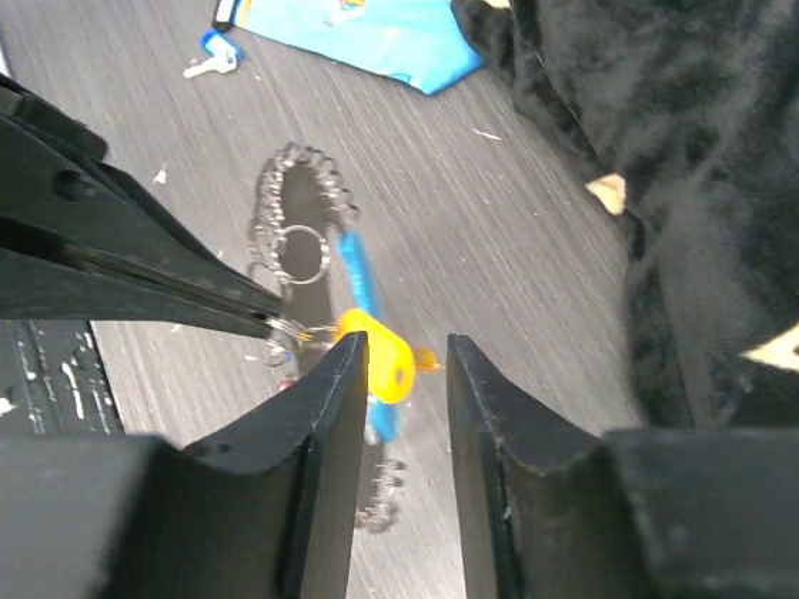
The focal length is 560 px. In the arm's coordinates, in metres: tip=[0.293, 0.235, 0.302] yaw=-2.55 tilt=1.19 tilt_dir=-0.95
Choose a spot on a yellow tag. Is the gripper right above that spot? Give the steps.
Yellow tag: at (383, 365)
Going straight down, the gripper lands at: (437, 421)
Error right in the image ≈ -0.010 m
Error up in the image ≈ -0.002 m
Image right, in the arm's axes = (cos(yaw), sin(yaw)) = (cos(-2.55), sin(-2.55)) = (-0.830, -0.558)
Image up, in the arm's axes = (-sin(yaw), cos(yaw)) = (0.558, -0.830)
Move = error right · image right + error up · image up = -0.010 · (-0.830, -0.558) + (-0.002) · (0.558, -0.830) = (0.007, 0.007) m
Goal = tip + move = (0.293, 0.235) + (0.007, 0.007) = (0.300, 0.242) m
Length of the move = √(0.007² + 0.007²) = 0.010 m
Lined up (within 0.02 m)? 0.010 < 0.02, so yes
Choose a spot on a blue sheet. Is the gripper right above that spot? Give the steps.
Blue sheet: at (380, 16)
Going straight down, the gripper lands at: (437, 421)
Error right in the image ≈ -0.049 m
Error up in the image ≈ 0.358 m
Image right, in the arm's axes = (cos(yaw), sin(yaw)) = (cos(-2.55), sin(-2.55)) = (-0.830, -0.558)
Image up, in the arm's axes = (-sin(yaw), cos(yaw)) = (0.558, -0.830)
Move = error right · image right + error up · image up = -0.049 · (-0.830, -0.558) + 0.358 · (0.558, -0.830) = (0.240, -0.270) m
Goal = tip + move = (0.293, 0.235) + (0.240, -0.270) = (0.533, -0.035) m
Length of the move = √(0.240² + (-0.270)²) = 0.361 m
Lined up (within 0.02 m)? 0.361 ≥ 0.02, so no
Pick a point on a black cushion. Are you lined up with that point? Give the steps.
Black cushion: at (722, 144)
Going straight down, the gripper lands at: (437, 421)
Error right in the image ≈ 0.156 m
Error up in the image ≈ 0.129 m
Image right, in the arm's axes = (cos(yaw), sin(yaw)) = (cos(-2.55), sin(-2.55)) = (-0.830, -0.558)
Image up, in the arm's axes = (-sin(yaw), cos(yaw)) = (0.558, -0.830)
Move = error right · image right + error up · image up = 0.156 · (-0.830, -0.558) + 0.129 · (0.558, -0.830) = (-0.057, -0.194) m
Goal = tip + move = (0.293, 0.235) + (-0.057, -0.194) = (0.236, 0.041) m
Length of the move = √((-0.057)² + (-0.194)²) = 0.202 m
Lined up (within 0.02 m)? 0.202 ≥ 0.02, so no
